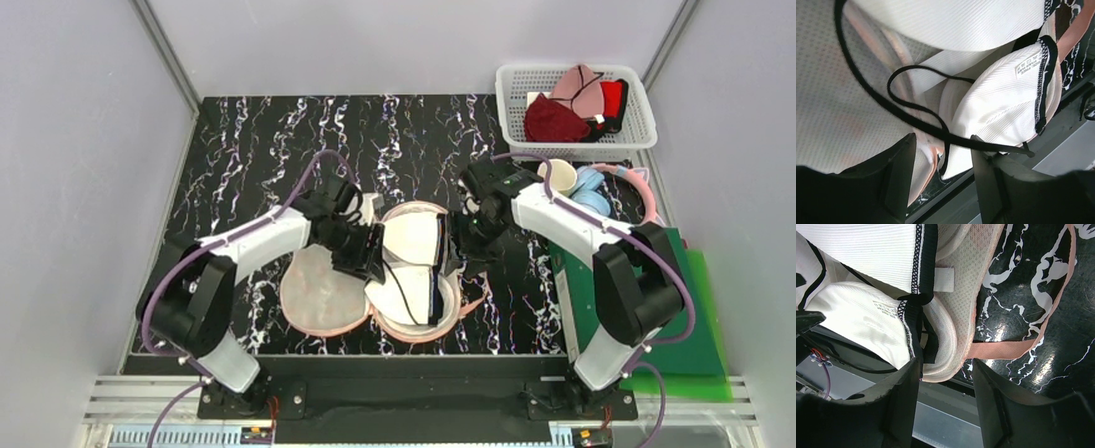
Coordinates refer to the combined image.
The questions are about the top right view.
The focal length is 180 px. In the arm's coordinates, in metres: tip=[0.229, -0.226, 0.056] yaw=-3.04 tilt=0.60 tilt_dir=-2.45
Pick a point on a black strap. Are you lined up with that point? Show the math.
Black strap: at (992, 146)
Spot straight below the gripper: (927, 119)
Error right in the image: about 0.009 m
Error up in the image: about 0.019 m (as if seen from straight overhead; perspective puts the point's pixel below the landing spot)
Image right, in the arm's axes = (cos(yaw), sin(yaw)) = (cos(-3.04), sin(-3.04)) = (-0.995, -0.101)
Image up, in the arm's axes = (-sin(yaw), cos(yaw)) = (0.101, -0.995)
Move = error right * image right + error up * image up = 0.009 * (-0.995, -0.101) + 0.019 * (0.101, -0.995) = (-0.007, -0.020) m
Target = tip + move = (0.229, -0.226) + (-0.007, -0.020) = (0.222, -0.246) m
Distance to move = sqrt((-0.007)^2 + (-0.020)^2) = 0.021 m
Lined up (within 0.02 m)? 0.021 >= 0.02, so no
